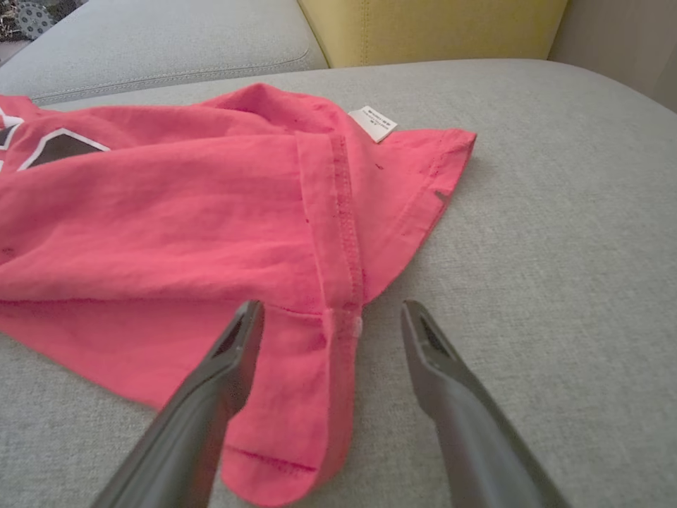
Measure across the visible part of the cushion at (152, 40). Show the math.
Physical size: about 48.7 cm
Endpoints: (11, 59), (305, 21)
Size in the image = sqrt((305 - 11)^2 + (59 - 21)^2) = 296 px
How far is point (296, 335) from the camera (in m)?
0.126
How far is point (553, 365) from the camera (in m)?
0.135
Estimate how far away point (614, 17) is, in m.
0.402
